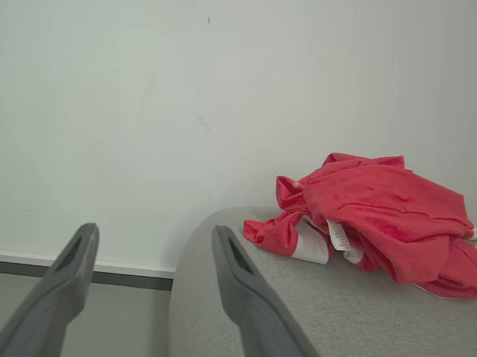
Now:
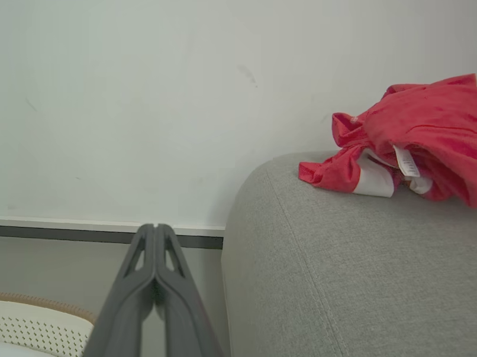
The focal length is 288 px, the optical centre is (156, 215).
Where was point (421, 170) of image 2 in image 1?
[352, 242]
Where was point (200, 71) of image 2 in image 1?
[158, 118]
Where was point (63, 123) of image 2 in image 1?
[15, 153]
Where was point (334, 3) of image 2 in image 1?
[284, 70]
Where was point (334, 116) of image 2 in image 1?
[278, 178]
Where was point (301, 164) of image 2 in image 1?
[246, 222]
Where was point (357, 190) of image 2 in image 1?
[295, 255]
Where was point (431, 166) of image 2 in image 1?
[362, 239]
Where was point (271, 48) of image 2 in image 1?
[226, 104]
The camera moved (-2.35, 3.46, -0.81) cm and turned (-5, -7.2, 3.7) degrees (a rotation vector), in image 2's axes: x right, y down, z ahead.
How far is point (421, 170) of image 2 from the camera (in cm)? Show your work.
In image 1: (352, 242)
Lens distortion: too large to triangulate
Estimated depth ≈ 28.1 cm
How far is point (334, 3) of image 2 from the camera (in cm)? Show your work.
In image 1: (284, 70)
Lens distortion: too large to triangulate
Estimated depth ≈ 43.8 cm
